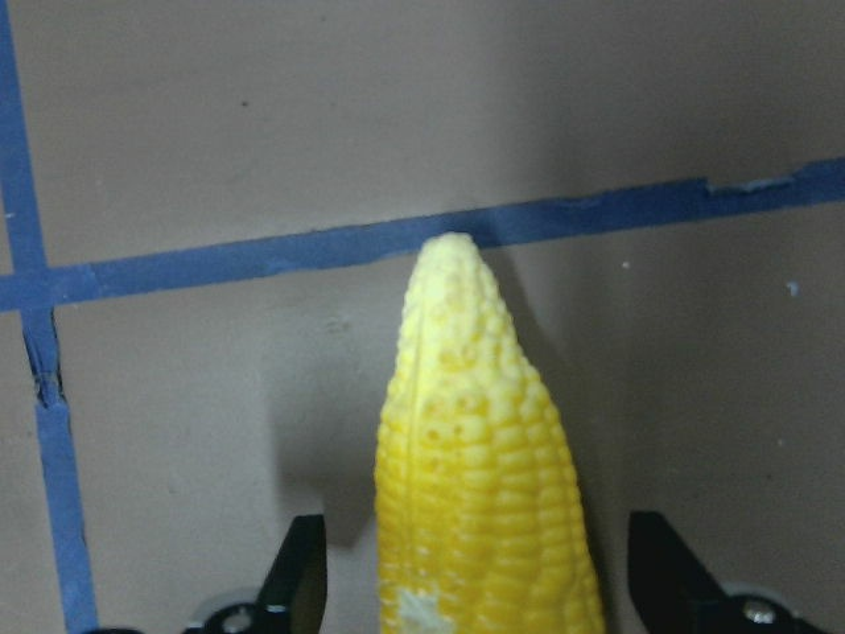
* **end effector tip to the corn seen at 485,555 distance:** 4.3 centimetres
